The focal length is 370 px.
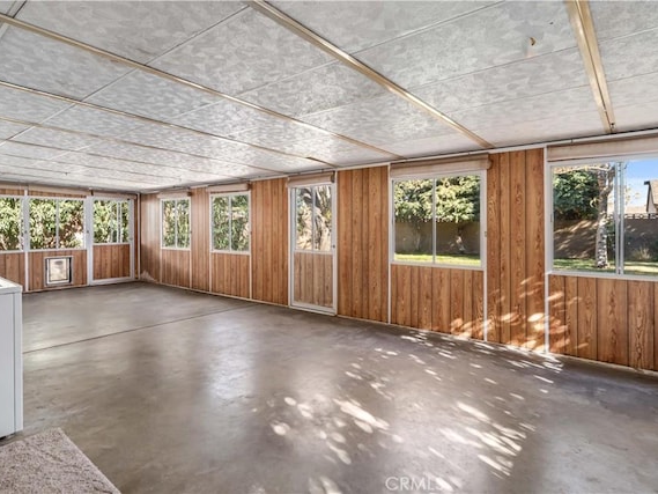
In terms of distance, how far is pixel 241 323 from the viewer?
18.2ft

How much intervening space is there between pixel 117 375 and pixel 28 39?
2.82 m

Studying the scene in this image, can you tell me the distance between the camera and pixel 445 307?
4910 mm

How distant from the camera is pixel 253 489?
1.99 metres

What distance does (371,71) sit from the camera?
228cm

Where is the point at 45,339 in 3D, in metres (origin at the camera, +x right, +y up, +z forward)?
(-3.52, -1.15, 4.77)

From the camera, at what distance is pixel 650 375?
3526 millimetres

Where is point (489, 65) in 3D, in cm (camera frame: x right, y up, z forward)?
(95, 107, 218)

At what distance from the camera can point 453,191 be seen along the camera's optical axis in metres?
6.08

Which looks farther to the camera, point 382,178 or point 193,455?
point 382,178

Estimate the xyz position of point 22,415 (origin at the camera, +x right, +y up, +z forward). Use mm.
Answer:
(-2124, -1171, 2660)

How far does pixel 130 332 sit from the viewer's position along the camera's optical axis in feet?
16.7

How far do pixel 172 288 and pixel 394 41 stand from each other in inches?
324

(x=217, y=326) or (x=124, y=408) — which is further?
(x=217, y=326)

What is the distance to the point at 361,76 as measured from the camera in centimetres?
237

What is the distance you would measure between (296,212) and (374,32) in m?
4.92

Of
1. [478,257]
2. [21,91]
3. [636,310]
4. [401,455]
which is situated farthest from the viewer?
[478,257]

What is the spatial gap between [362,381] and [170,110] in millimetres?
2836

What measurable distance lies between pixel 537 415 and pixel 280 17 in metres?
3.08

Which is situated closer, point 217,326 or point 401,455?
point 401,455

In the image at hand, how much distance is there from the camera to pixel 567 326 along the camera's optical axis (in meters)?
4.04

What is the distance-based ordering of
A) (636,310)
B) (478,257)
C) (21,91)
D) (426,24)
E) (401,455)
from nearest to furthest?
(426,24) → (401,455) → (21,91) → (636,310) → (478,257)

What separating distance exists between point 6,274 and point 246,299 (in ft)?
16.9
